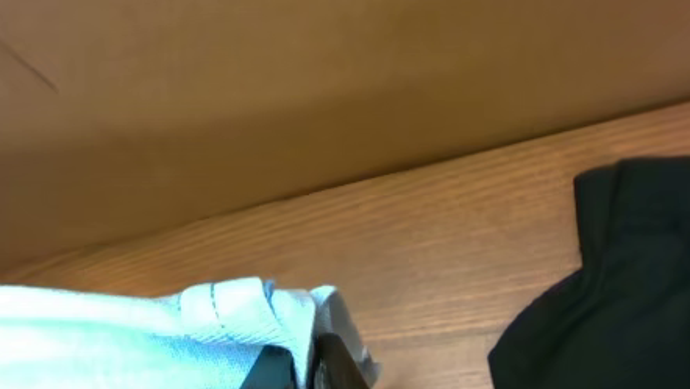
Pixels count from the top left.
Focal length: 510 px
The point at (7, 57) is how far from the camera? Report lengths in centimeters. Somewhere near 30.4 cm.
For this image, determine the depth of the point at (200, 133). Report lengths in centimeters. The point at (200, 133) sits about 41.4 cm away.
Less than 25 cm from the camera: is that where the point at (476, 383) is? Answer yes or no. no
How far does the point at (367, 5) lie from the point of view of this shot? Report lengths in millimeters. Its depth is about 322 mm.
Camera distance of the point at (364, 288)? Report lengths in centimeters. 47.8 cm from the camera.
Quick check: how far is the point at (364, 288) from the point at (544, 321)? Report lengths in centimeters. That's roughly 15.2 cm.
